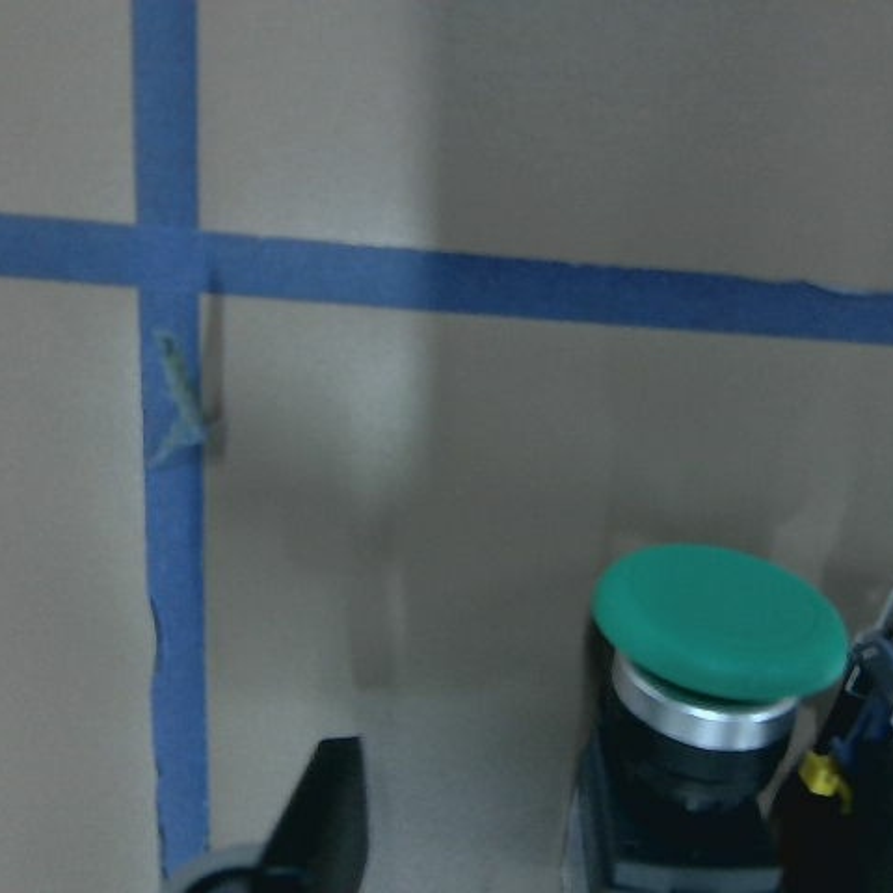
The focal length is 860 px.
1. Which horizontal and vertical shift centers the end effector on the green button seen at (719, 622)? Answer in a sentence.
The planar move that aligns the end effector with the green button seen at (719, 622) is 1.6 centimetres right and 3.4 centimetres up.
